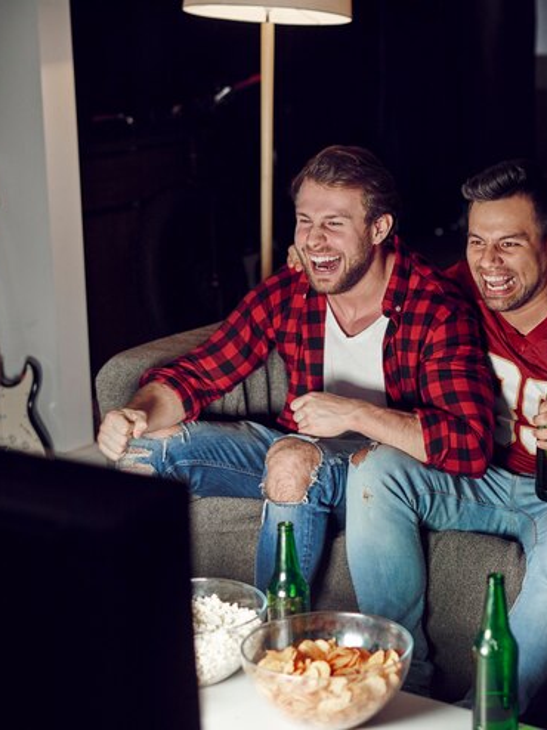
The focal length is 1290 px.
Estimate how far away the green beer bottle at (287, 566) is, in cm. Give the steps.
Endpoints: (284, 521), (289, 616)
Real span ~ 14.5 cm
Span in the image = sqrt((289 - 284)**2 + (616 - 521)**2) = 95 px
Distance from the camera = focal length * real span / span in the image = 1290 * 14.5 / 95 = 196.9 cm
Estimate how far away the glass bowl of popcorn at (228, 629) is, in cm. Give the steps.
Endpoints: (212, 577), (212, 685)
Real span ~ 15.6 cm
Span in the image = 685 - 577 = 108 px
Distance from the camera = focal length * real span / span in the image = 1290 * 15.6 / 108 = 186.3 cm
